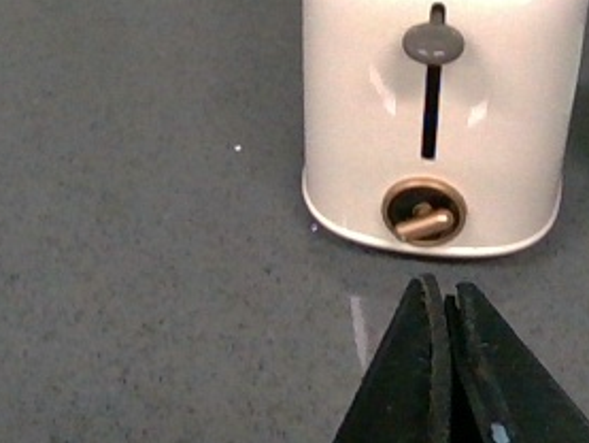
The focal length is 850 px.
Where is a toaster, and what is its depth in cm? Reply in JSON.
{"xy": [443, 24], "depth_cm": 33.6}
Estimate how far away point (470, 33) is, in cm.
34.3
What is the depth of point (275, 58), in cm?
60.8
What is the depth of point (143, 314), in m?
0.397
